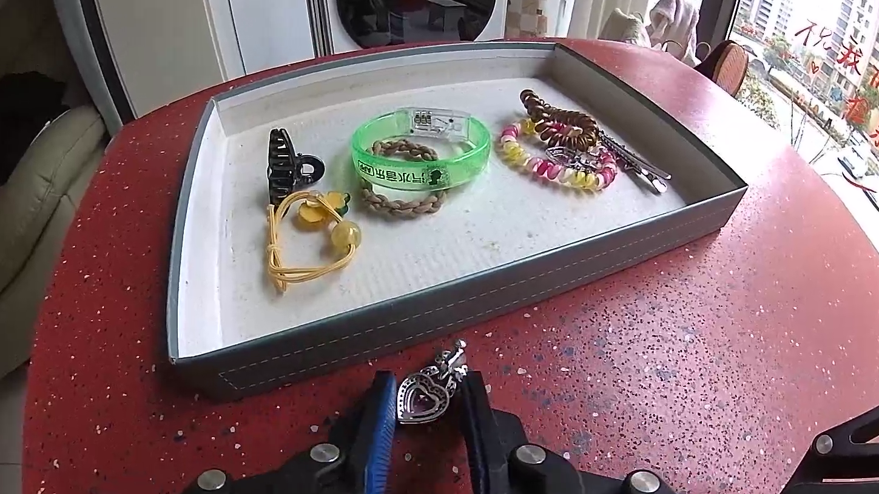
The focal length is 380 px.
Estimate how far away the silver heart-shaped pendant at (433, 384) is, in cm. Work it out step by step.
Real size ≈ 1.6 cm
Endpoints: (421, 368), (448, 405)
Size in the image = √((448 − 421)² + (405 − 368)²) = 46 px
Distance from the camera = focal length × real size / size in the image = 380 × 1.6 / 46 = 13.2 cm
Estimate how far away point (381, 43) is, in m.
0.978
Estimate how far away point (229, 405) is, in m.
0.124
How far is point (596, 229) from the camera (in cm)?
17.3
